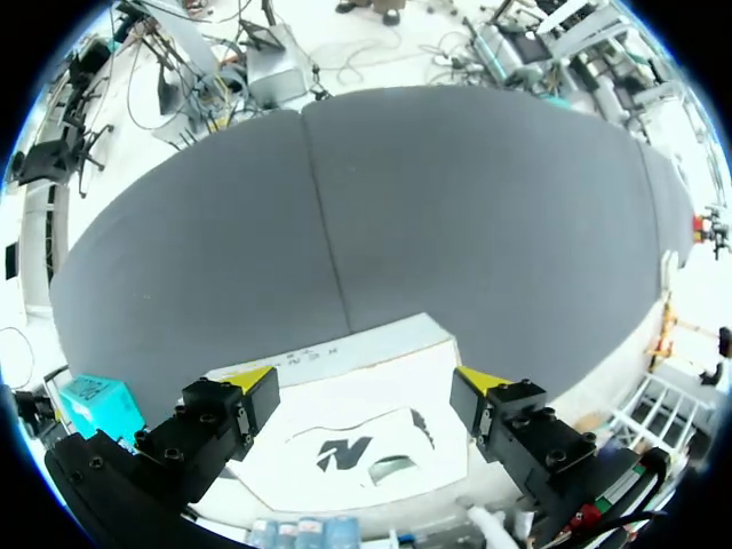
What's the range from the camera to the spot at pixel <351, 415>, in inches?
The camera is 13.9 inches from the spot at pixel <351, 415>.
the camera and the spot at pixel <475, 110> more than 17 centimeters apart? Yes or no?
Yes.
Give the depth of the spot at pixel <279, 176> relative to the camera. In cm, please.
It's 30.7 centimeters away.
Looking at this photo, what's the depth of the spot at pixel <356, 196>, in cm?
Looks like 31.8 centimeters.
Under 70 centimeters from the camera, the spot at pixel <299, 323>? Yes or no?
Yes.
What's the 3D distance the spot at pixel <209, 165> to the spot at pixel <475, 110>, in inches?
Straight line: 17.8 inches.
